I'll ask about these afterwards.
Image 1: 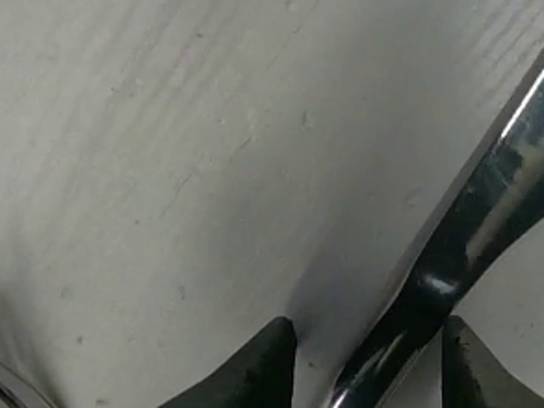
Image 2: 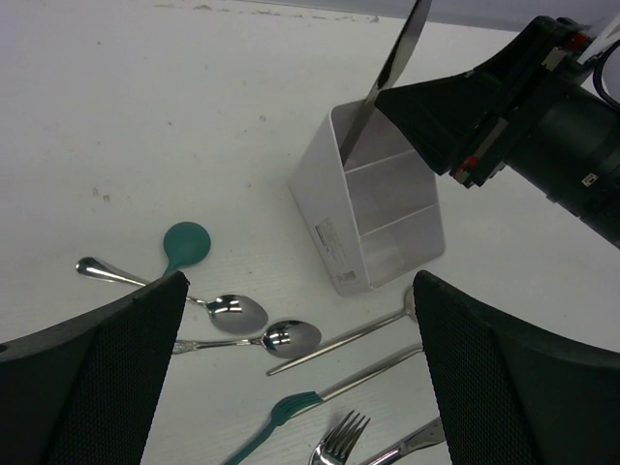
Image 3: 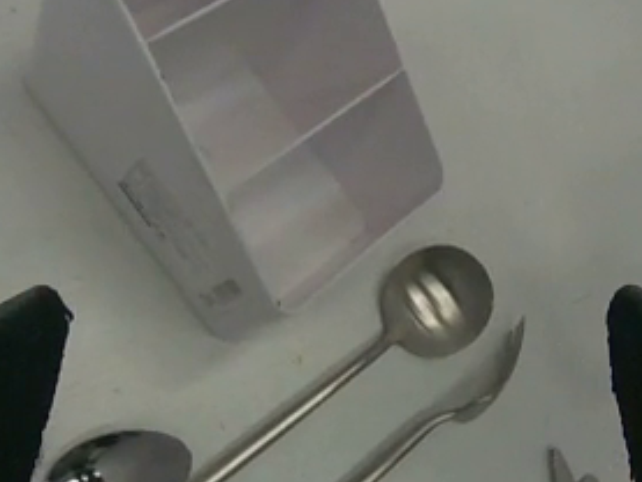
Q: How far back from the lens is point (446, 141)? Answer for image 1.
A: 13.3 cm
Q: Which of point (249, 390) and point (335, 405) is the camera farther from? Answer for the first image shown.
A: point (335, 405)
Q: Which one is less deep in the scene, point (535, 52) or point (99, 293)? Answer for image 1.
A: point (535, 52)
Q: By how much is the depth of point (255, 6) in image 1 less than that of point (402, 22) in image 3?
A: 33.1 cm
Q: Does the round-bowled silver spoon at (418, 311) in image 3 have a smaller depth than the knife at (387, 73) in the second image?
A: no
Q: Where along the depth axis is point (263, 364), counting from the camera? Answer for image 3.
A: 38.5 cm
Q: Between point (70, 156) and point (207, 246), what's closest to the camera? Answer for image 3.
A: point (207, 246)
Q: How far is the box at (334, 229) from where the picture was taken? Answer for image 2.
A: 33.7 cm
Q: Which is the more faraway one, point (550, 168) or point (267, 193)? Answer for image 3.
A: point (550, 168)
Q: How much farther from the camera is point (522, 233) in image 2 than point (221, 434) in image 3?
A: 13.2 cm
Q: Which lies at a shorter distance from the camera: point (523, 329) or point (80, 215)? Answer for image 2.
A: point (523, 329)
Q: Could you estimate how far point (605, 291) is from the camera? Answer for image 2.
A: 52.6 cm
